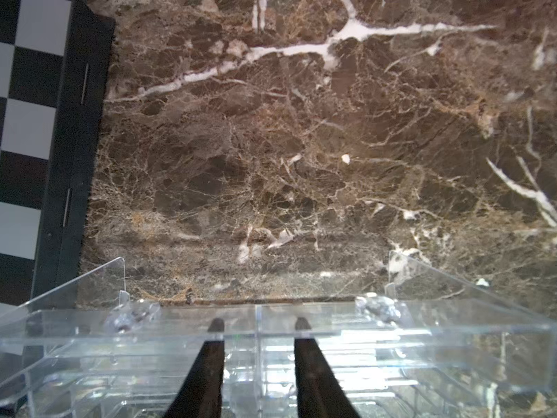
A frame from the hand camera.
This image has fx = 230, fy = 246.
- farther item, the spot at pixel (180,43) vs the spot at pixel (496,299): the spot at pixel (496,299)
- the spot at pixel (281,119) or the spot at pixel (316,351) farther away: the spot at pixel (281,119)
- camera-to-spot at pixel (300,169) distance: 17.3 centimetres
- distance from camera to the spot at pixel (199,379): 6.6 centimetres
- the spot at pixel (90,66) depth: 13.8 centimetres
